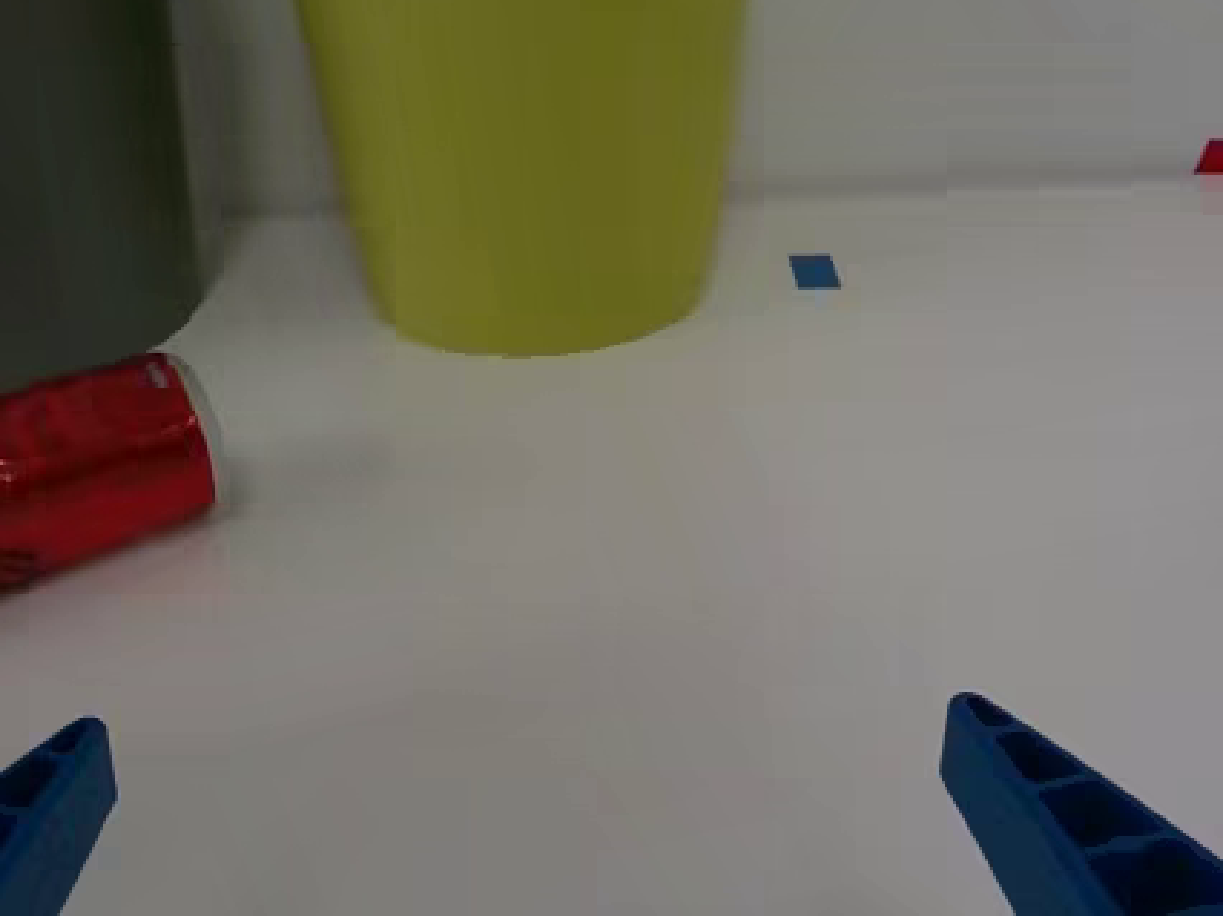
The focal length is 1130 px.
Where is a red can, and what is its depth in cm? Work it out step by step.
Location: (10, 489)
Edges: (0, 398), (55, 570)
Apparent size = √((55 − 0)² + (570 − 398)²) = 181 px
Physical size ≈ 5.3 cm
Distance from the camera = focal length × physical size ÷ apparent size = 1130 × 5.3 ÷ 181 = 33.1 cm
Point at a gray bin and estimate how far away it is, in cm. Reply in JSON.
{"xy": [15, 145], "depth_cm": 40.0}
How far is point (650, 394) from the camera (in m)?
0.416
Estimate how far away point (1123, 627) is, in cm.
29.6
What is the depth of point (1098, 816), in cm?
12.5
